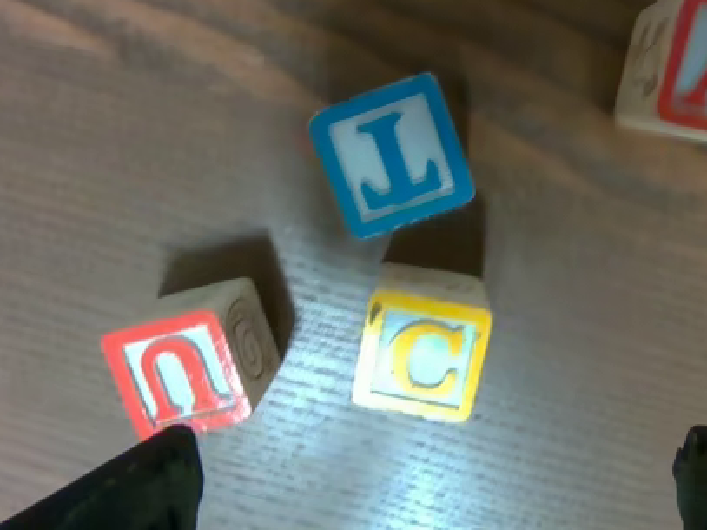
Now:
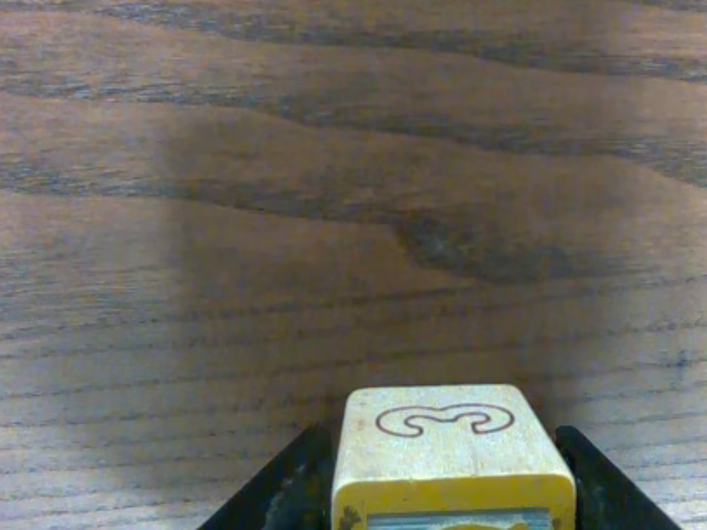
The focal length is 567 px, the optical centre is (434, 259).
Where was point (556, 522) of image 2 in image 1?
moved
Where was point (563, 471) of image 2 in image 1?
on the gripper
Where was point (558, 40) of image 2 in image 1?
out of view
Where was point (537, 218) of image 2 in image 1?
out of view
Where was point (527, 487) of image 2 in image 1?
moved
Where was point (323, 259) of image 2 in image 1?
out of view
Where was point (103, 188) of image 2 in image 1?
out of view
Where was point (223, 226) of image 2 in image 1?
out of view
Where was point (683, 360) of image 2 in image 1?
out of view
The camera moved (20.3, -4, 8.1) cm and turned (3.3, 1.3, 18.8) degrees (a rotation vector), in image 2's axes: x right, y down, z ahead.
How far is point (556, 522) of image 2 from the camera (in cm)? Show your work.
In image 1: it moved, so can't triangulate
Estimated depth ≈ 7.0 cm
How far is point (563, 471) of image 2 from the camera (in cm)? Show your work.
In image 1: it moves with the camera, so can't triangulate
Estimated depth ≈ 7.1 cm
